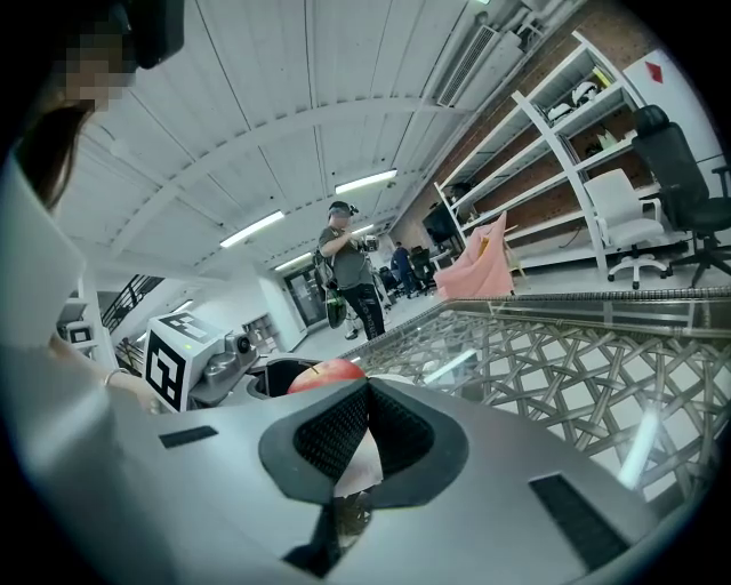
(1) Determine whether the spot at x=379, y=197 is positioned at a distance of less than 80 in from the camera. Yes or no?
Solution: No.
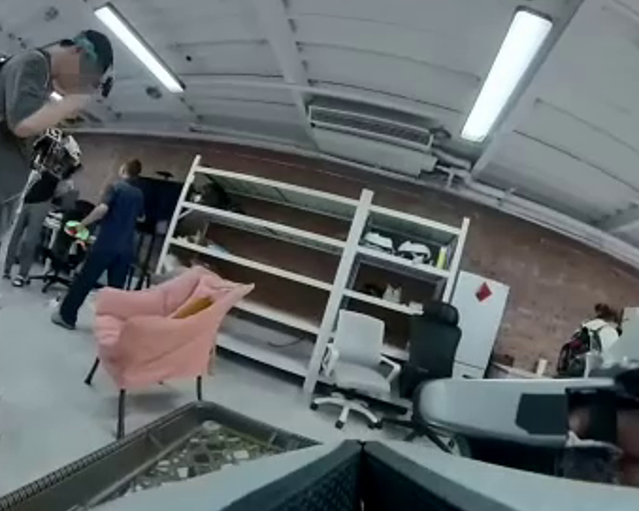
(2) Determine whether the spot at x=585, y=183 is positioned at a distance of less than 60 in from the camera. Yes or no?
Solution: No.
